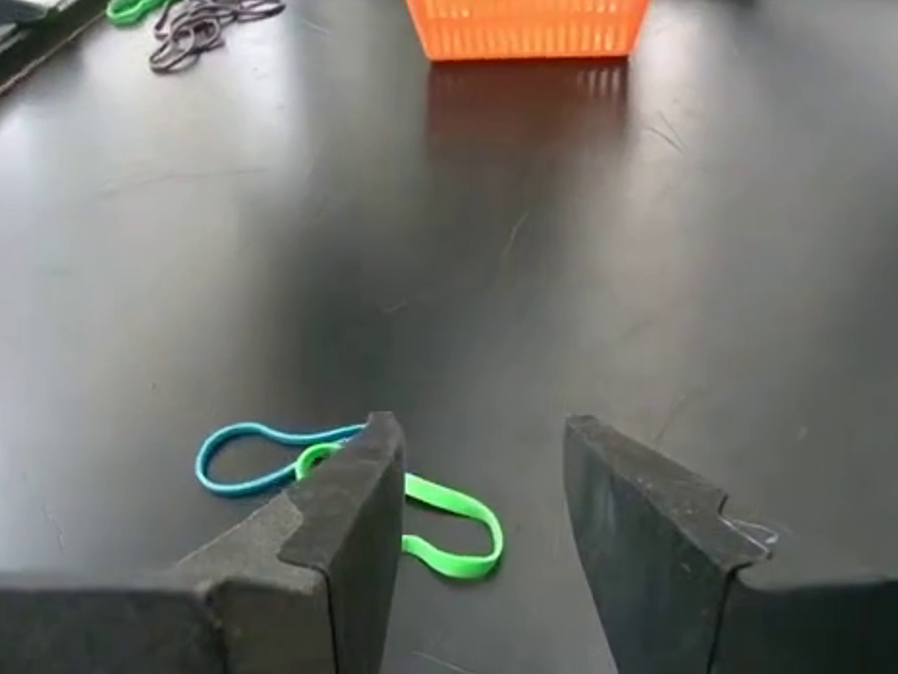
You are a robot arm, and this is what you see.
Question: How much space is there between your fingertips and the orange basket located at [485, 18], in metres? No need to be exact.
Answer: About 0.32 m from the orange basket located at [485, 18].

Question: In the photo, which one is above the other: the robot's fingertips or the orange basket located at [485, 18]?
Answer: In the photo, the orange basket located at [485, 18] is above the robot's fingertips.

